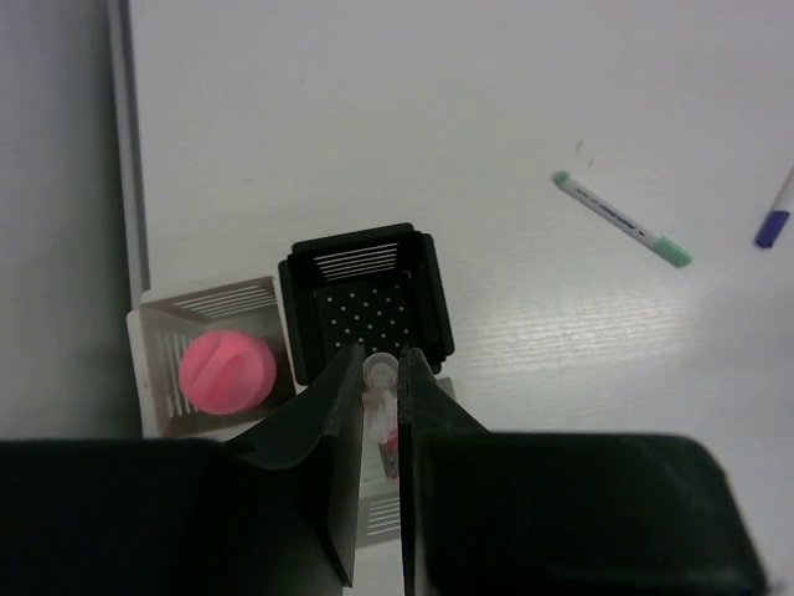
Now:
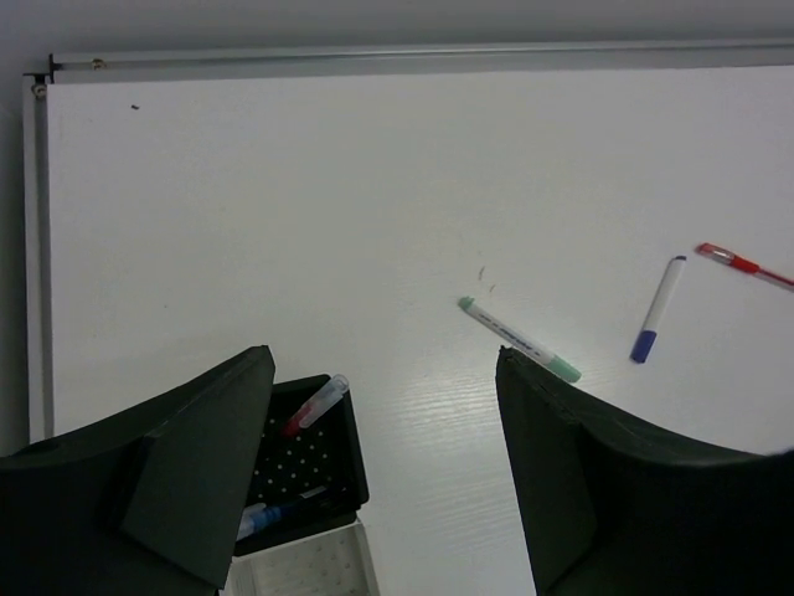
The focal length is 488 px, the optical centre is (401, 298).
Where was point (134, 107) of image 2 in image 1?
out of view
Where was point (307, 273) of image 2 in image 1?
[390, 143]
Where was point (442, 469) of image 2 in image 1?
[529, 349]
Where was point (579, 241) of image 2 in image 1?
[699, 110]
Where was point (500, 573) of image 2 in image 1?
hidden
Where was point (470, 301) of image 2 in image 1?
[566, 175]
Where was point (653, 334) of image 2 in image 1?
[784, 215]
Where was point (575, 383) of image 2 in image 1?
[683, 267]
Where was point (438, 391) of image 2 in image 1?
[527, 269]
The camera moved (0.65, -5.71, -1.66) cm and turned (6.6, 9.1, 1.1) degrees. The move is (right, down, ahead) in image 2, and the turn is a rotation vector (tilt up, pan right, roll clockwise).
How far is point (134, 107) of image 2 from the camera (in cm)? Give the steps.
In image 1: out of view, so can't triangulate
Estimated depth ≈ 42.2 cm
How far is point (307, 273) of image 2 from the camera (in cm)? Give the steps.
In image 1: (390, 143)
Lens distortion: small
Without the rotation = (390, 143) rotated by (-6.6, -9.1, -1.1) degrees = (310, 202)
Shift in y = 202 - 273 = -71 px
Pixels from centre = 202 - 298 = -96 px
Depth = (focal length * move down - pixels from centre * move ahead) / shift = (488 * (-5.71) - (-96) * (-1.66)) / (-71) = (-2786.48 - 159.36) / (-71) = -2945.84 / (-71) = 41.5 cm
